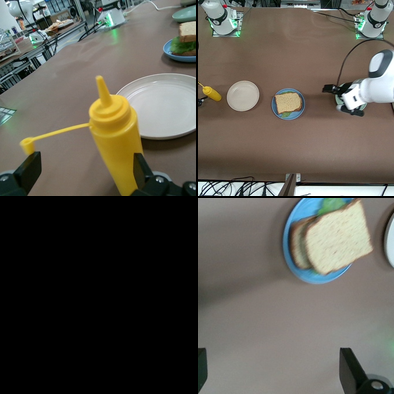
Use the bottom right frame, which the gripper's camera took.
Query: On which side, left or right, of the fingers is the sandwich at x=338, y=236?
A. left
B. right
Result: B
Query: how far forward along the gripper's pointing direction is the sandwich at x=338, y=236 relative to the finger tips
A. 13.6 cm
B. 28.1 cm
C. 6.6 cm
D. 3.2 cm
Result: B
